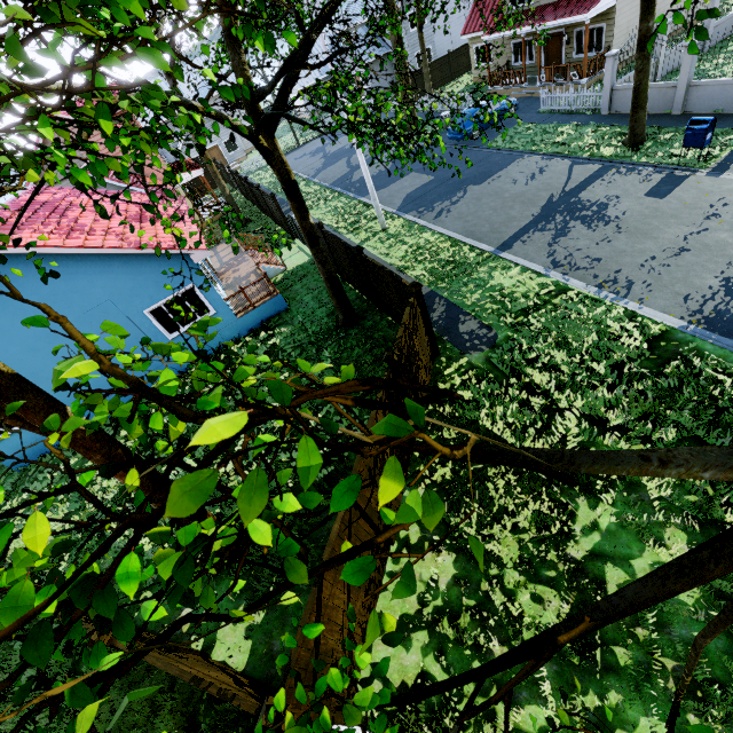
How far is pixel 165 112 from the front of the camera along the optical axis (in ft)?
11.1

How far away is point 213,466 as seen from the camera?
1085cm

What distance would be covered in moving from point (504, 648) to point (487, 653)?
294 mm

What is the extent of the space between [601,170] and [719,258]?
7259 mm

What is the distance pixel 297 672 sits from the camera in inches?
95.4

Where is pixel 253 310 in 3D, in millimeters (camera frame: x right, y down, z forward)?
(-4588, -2259, 14906)

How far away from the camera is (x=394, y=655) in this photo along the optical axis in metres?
6.25

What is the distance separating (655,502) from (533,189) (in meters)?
13.9

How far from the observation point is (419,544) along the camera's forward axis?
7441 millimetres

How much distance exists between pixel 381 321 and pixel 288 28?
23.3 metres

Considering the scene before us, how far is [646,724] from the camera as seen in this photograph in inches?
191

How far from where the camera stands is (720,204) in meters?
11.3

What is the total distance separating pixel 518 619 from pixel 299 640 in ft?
11.7

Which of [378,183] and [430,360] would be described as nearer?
[430,360]

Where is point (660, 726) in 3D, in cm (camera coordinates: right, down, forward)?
(384, 471, 479)

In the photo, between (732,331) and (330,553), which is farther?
(732,331)

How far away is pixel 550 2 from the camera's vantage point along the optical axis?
71.5 feet

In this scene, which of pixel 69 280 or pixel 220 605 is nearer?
pixel 220 605

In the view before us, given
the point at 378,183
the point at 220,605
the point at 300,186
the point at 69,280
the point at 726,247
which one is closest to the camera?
the point at 220,605

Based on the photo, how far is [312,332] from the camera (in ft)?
45.0

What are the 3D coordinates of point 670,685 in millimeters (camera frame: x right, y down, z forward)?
(4148, 4352, 5000)

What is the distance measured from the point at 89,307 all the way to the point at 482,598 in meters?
14.1

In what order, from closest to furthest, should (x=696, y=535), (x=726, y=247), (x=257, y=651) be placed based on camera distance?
(x=696, y=535) → (x=257, y=651) → (x=726, y=247)
